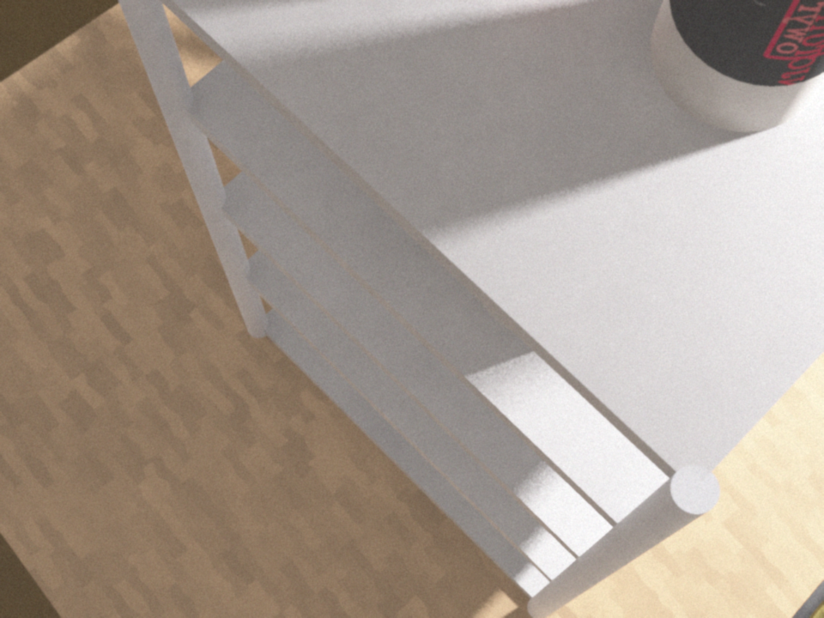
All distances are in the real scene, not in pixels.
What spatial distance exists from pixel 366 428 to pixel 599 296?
0.56 m

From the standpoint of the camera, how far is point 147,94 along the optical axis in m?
1.14

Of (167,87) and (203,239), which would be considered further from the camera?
(203,239)

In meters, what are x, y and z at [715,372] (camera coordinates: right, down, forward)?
(0.121, 0.025, 0.488)

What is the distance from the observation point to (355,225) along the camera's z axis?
2.138ft

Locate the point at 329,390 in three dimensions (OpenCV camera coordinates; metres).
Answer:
(-0.070, 0.069, 1.041)

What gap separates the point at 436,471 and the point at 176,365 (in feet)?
0.80

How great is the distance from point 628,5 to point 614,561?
0.907ft

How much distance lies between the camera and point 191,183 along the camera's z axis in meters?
0.76

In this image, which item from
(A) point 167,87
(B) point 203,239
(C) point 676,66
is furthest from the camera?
(B) point 203,239

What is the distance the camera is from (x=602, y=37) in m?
0.54

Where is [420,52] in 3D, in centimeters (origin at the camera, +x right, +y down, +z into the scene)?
(0.4, -11.1, 53.2)

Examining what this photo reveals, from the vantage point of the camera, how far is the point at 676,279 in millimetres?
500

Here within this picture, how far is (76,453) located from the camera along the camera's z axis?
1036 mm

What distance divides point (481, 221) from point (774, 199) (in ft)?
0.40

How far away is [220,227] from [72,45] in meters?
0.43

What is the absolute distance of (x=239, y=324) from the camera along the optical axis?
1.07 meters

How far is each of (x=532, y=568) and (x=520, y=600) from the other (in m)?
0.03

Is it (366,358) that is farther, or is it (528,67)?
(366,358)

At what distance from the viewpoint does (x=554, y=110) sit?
1.718 ft

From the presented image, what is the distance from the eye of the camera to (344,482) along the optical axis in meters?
1.03

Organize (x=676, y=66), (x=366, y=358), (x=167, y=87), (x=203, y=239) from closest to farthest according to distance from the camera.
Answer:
(x=676, y=66) < (x=167, y=87) < (x=366, y=358) < (x=203, y=239)
